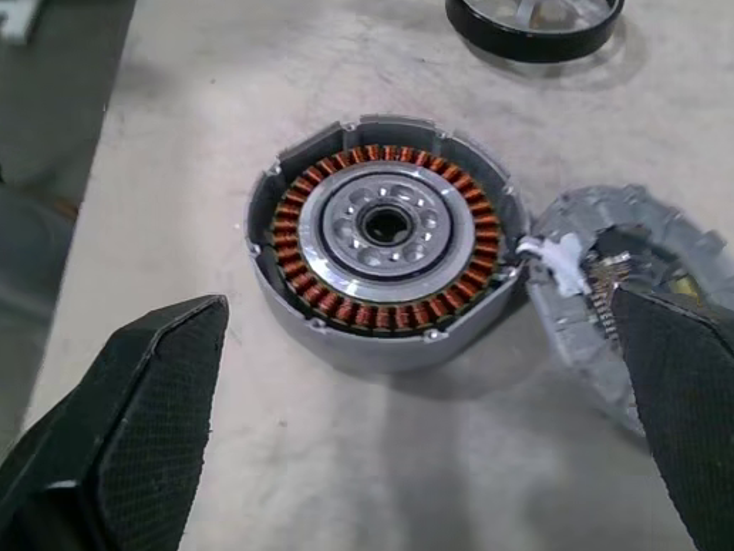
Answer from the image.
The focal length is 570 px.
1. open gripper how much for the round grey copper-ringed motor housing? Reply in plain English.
Close to 9.3 cm.
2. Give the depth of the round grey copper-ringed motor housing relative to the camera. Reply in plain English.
About 19.3 cm.
